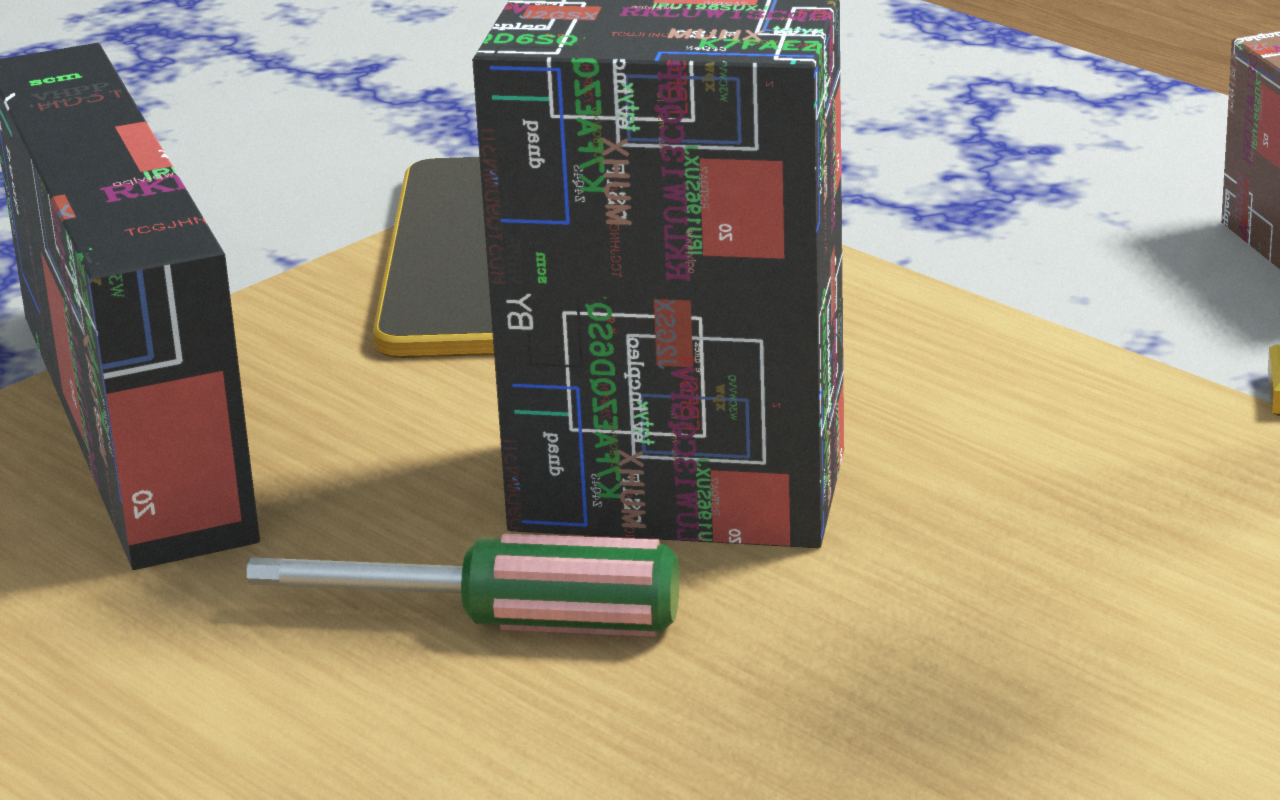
Input: between the spot at (x=1210, y=85) and the box at (x=126, y=307) which is further from camera
Use a full sentence.
Output: Looking at the spot at (x=1210, y=85) and the box at (x=126, y=307), the one further back is the spot at (x=1210, y=85).
Input: What is the distance between the camera and the screwdriver at (x=521, y=582)? Use a full sentence.
Output: The depth of the screwdriver at (x=521, y=582) is 31.5 inches.
Input: I need to know if the spot at (x=0, y=201) is closer than 20 inches to the camera. Yes or no?
Output: No.
Input: How far back from the lens is the spot at (x=857, y=298)? Use a full sentence.
Output: The distance from the camera to the spot at (x=857, y=298) is 39.1 inches.
Input: i need the depth for the spot at (x=854, y=120)
Use a full sentence.
Output: From where the picture was taken, the spot at (x=854, y=120) is about 44.7 inches away.
Input: How far from the screwdriver at (x=521, y=582) is the box at (x=126, y=307)? Use a full sentence.
Output: A straight line from the box at (x=126, y=307) to the screwdriver at (x=521, y=582) would be 5.4 inches long.
